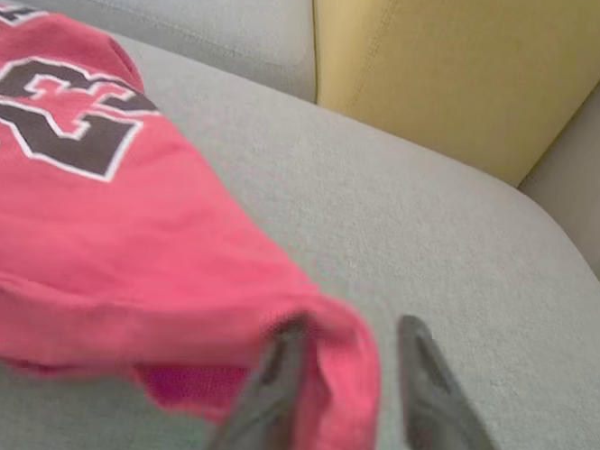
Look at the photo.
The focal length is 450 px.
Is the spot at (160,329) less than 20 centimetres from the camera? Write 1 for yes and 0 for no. 1
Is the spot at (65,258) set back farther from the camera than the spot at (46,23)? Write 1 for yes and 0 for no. 0
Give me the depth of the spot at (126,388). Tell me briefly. The depth at the spot at (126,388) is 17.8 centimetres.
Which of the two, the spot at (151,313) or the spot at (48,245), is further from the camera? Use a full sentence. In terms of distance to the camera, between the spot at (151,313) and the spot at (48,245) the larger belongs to the spot at (48,245).
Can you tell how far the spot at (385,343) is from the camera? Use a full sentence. Measured from the camera, the spot at (385,343) is 24.0 centimetres away.
